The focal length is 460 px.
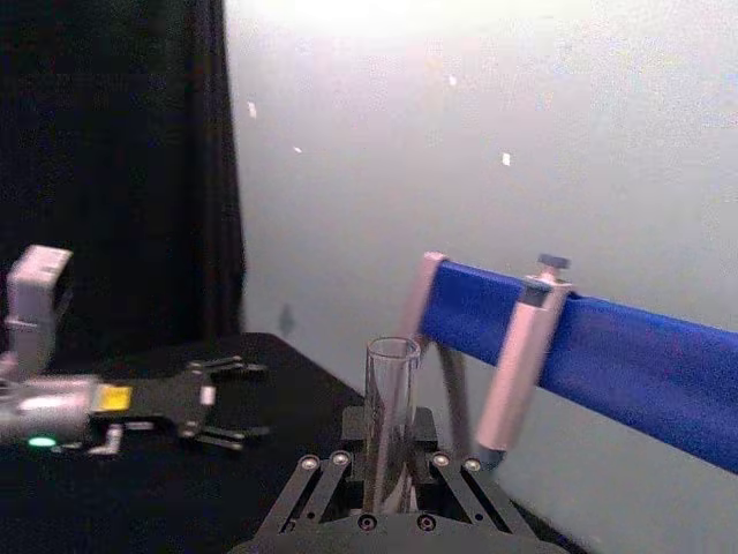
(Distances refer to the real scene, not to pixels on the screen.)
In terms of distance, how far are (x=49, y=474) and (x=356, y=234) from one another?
0.475m

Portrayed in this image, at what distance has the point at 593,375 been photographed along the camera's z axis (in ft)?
0.935

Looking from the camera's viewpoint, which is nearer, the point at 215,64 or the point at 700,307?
the point at 700,307

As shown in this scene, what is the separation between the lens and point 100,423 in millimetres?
379

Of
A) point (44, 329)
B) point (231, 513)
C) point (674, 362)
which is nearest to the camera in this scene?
point (674, 362)

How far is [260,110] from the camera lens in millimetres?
874

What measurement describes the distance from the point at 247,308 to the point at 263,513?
64.3 cm

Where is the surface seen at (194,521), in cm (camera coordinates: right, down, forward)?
(-16.9, 24.1, 44.4)

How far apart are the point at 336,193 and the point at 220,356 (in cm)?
37.7

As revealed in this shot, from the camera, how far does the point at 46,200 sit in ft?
2.661

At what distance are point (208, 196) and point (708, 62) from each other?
2.849 feet

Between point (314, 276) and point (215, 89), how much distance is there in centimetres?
47.8

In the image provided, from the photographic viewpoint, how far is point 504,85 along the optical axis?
448mm

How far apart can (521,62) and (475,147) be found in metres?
0.091

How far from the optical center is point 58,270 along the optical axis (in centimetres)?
30.5

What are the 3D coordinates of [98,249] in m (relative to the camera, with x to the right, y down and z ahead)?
(-0.522, -0.054, 0.881)

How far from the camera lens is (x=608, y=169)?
379 mm

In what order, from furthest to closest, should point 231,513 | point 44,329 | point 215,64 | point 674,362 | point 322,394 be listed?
point 215,64, point 322,394, point 231,513, point 44,329, point 674,362

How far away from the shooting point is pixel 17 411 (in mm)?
359

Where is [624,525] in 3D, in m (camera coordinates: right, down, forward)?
(0.231, 0.222, 0.402)

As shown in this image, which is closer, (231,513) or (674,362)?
(674,362)

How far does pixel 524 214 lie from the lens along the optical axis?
449 mm

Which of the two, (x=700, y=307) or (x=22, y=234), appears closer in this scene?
(x=700, y=307)
